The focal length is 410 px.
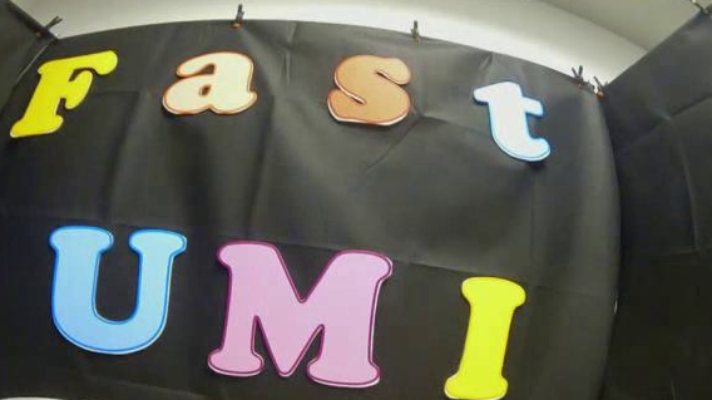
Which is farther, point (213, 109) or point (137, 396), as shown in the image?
point (213, 109)

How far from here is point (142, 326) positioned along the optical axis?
2.208 ft

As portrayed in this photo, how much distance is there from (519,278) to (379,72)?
26.13 inches

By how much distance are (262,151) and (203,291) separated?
14.15 inches

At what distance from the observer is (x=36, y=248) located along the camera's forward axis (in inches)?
27.22

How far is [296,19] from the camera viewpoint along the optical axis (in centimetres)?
108.2

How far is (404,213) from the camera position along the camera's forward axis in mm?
851

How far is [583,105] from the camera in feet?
3.651

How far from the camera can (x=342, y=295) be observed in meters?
0.753

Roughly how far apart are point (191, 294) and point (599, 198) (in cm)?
105.8

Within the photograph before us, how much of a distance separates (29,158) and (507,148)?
119.2cm

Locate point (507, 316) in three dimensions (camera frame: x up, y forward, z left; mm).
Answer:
(-266, 806, -340)

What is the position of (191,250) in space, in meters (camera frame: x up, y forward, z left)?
(-0.104, 0.749, 0.328)

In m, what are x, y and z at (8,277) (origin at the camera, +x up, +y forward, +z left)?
(-0.141, 0.654, 0.791)

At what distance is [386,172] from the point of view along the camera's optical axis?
0.882m

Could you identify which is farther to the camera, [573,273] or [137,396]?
[573,273]

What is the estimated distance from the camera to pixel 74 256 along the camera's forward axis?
70.0cm

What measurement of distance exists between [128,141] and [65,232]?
277 mm

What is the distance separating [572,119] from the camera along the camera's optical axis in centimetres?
107.6

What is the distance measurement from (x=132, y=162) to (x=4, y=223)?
1.232ft
